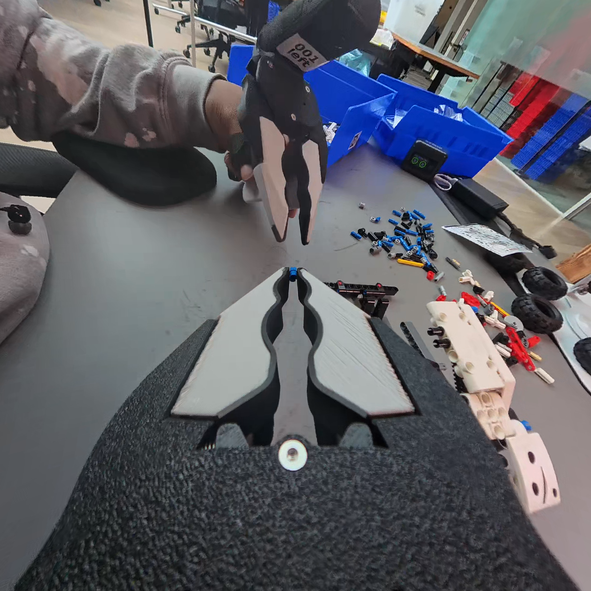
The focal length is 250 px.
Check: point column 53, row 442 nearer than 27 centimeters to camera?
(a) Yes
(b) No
(a) Yes
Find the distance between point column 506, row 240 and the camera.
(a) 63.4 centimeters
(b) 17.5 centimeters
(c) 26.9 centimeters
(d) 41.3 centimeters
(d) 41.3 centimeters
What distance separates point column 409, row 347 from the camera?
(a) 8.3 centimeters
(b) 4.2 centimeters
(a) 8.3 centimeters
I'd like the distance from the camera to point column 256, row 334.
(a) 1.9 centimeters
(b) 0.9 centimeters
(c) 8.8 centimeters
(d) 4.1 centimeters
(c) 8.8 centimeters
